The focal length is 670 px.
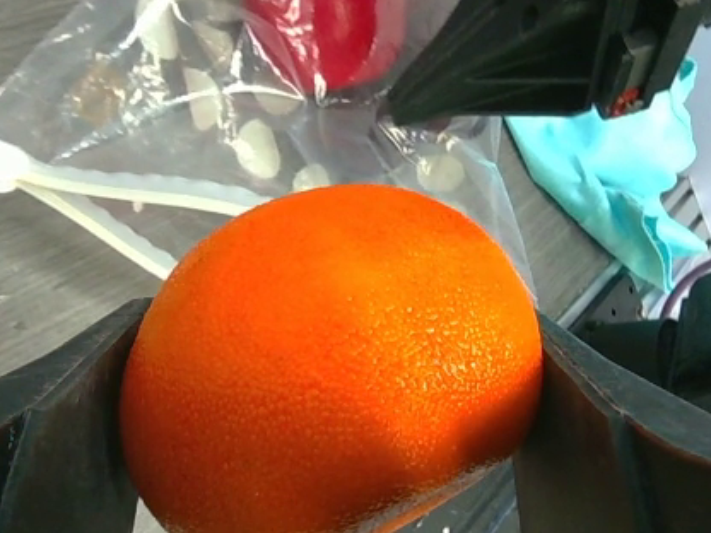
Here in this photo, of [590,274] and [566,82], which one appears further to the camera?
[590,274]

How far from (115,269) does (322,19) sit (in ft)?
0.471

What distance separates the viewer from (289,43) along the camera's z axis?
0.995ft

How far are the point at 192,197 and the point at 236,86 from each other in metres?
0.071

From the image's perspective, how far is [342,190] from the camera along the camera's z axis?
12.0cm

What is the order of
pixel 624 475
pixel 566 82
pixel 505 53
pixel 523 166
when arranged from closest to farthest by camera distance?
pixel 624 475, pixel 505 53, pixel 566 82, pixel 523 166

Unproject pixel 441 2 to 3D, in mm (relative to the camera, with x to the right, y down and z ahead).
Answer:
(46, -142, 355)

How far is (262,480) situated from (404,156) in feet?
0.969

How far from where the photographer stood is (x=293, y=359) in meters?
0.096

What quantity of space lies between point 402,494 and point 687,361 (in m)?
0.364

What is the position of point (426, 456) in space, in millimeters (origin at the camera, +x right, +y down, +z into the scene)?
(10, 27, 98)

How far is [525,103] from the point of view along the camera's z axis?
0.272 meters

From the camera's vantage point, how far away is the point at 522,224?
48.5cm

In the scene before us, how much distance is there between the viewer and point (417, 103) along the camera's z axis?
0.269 meters

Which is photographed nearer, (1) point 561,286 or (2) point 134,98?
(2) point 134,98

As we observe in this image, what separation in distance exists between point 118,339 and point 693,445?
9.0cm

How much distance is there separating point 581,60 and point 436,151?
142 mm

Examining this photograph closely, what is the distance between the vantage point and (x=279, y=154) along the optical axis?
1.120 ft

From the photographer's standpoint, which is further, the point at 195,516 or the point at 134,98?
the point at 134,98

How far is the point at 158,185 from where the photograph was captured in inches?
11.13

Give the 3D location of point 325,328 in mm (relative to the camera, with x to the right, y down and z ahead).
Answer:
(-4, 9, 97)

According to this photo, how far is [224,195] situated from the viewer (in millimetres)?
306

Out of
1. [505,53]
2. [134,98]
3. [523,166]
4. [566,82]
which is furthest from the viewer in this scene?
[523,166]
